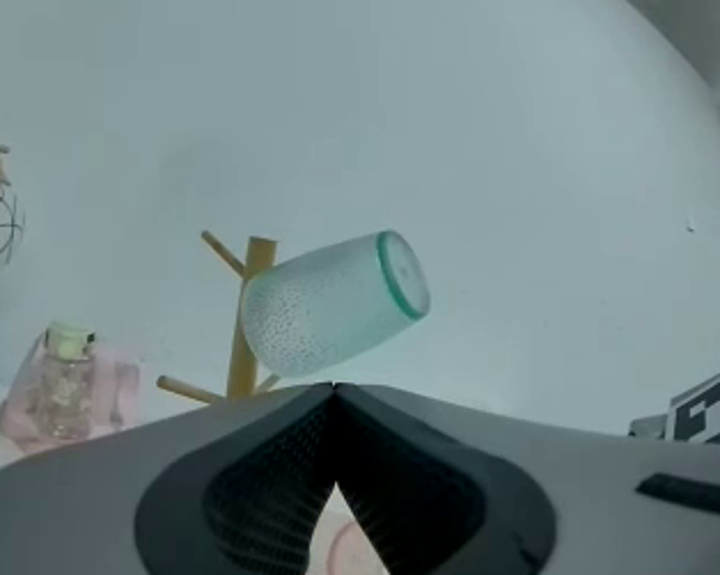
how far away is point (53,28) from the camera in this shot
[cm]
40.9 centimeters.
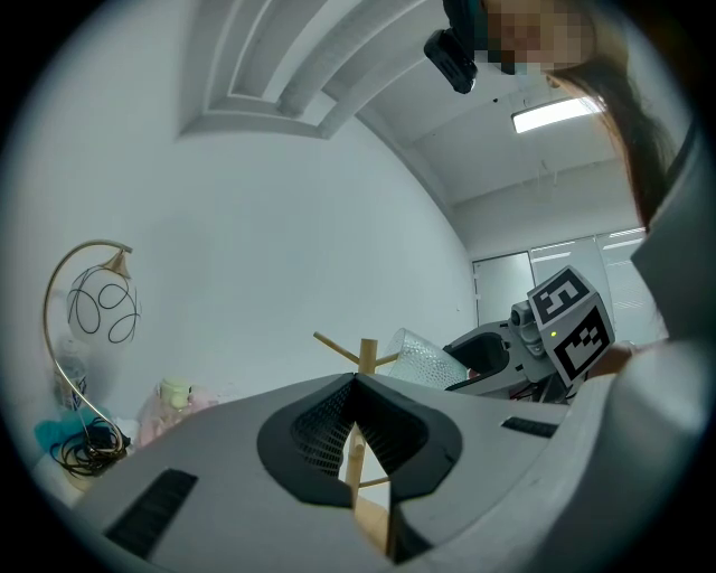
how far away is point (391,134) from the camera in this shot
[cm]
151.7 centimeters.
